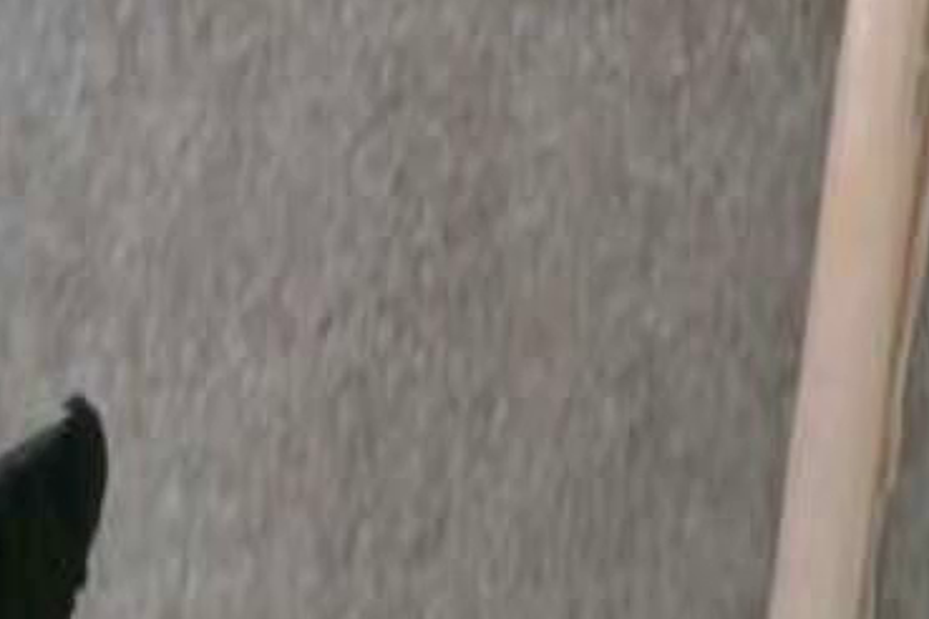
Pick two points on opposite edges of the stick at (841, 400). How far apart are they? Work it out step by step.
Actual size ~ 1.6 cm
Opposite edges: (799, 395), (896, 407)
Size in the image = sqrt((896 - 799)**2 + (407 - 395)**2) = 98 px
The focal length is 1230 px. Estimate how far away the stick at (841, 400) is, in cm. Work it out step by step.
Distance = focal length * actual size / size in the image = 1230 * 1.6 / 98 = 20.1 cm
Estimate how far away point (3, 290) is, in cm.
24.8
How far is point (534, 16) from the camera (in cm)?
21.9
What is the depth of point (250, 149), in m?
0.234
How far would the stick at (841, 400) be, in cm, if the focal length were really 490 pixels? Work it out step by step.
Distance = focal length * actual size / size in the image = 490 * 1.6 / 98 = 8.0 cm
